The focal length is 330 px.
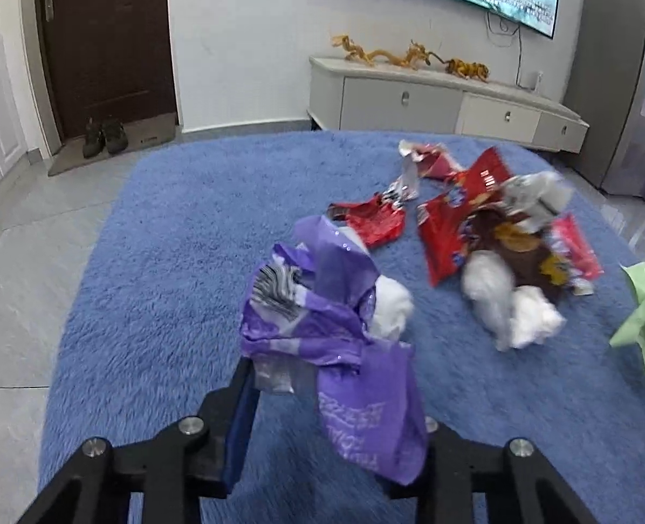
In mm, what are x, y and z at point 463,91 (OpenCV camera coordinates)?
(641, -773, 1258)

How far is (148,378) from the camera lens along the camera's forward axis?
0.160 meters

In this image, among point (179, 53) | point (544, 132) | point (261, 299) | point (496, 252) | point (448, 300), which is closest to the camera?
point (261, 299)

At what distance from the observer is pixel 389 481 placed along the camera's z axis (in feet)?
0.215

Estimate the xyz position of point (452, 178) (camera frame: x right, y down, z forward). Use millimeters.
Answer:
(132, -85, 312)

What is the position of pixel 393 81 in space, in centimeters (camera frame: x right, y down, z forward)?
(29.0, -72.2, 116.2)

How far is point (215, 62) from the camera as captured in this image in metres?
1.189

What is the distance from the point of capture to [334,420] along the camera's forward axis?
0.082 metres

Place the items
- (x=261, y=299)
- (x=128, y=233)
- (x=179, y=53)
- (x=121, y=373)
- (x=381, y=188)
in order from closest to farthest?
(x=261, y=299) → (x=121, y=373) → (x=128, y=233) → (x=381, y=188) → (x=179, y=53)

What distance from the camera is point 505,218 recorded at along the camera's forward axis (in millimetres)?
202

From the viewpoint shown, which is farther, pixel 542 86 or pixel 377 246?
pixel 542 86

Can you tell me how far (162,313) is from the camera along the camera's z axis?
0.194 m

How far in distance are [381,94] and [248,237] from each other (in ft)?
3.885

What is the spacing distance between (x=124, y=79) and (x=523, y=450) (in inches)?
88.04

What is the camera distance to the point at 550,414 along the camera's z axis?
0.518ft

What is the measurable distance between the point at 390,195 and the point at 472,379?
6.91 inches

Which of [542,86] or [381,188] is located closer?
[381,188]

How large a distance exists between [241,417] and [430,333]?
0.149 meters

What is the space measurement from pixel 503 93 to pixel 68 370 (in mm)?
1812

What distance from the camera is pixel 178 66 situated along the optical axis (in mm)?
1153

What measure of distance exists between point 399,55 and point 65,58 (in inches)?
75.90

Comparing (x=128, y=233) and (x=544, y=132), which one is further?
(x=544, y=132)

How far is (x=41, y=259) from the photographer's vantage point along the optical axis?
857 mm
